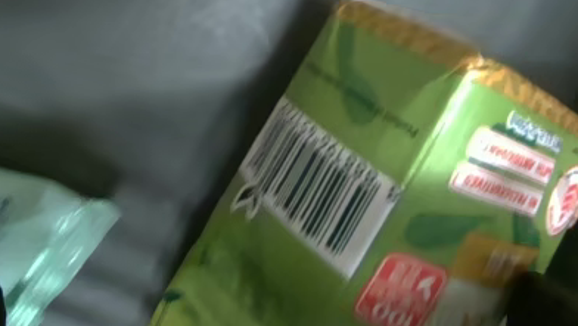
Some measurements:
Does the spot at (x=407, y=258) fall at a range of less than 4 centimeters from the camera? No.
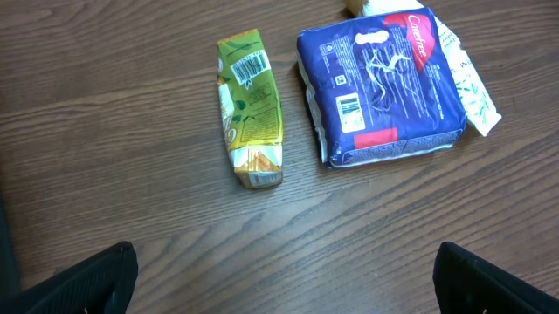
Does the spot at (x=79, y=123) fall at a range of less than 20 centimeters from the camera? No.
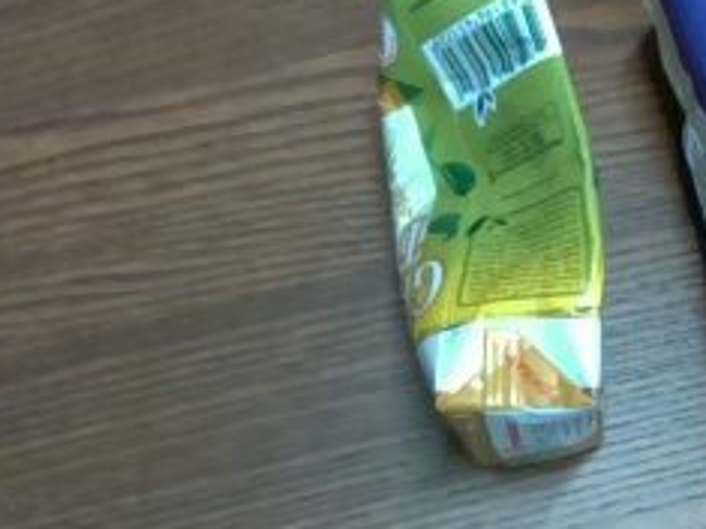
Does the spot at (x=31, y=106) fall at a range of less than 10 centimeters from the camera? No.
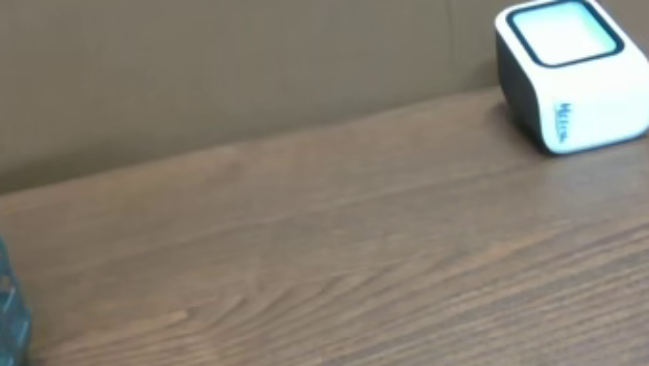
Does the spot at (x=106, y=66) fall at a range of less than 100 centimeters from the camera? Yes.
